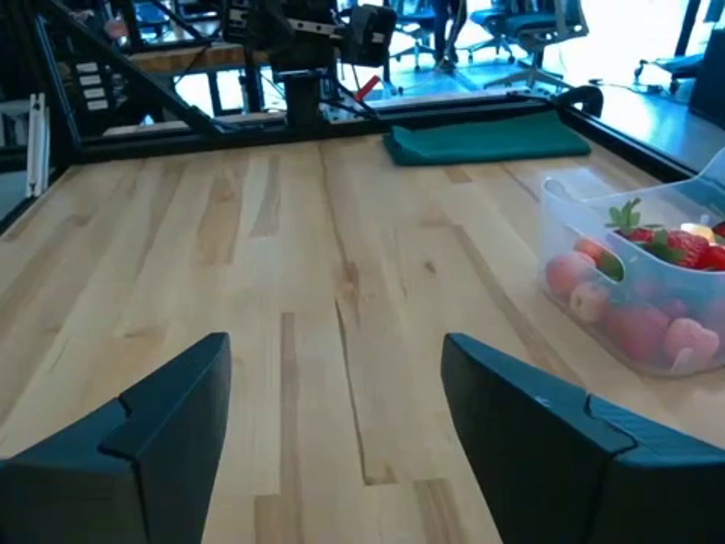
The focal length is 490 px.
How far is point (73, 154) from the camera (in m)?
0.730
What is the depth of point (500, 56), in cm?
397.9
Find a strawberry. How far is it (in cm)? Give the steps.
Position in the image: (632, 324)
Edge pixels: (635, 306), (635, 360)
Apparent span = 360 - 306 = 54 px
Real span ~ 3.4 cm
Distance from the camera = focal length * real span / apparent span = 490 * 3.4 / 54 = 30.9 cm
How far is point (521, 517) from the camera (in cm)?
7.8
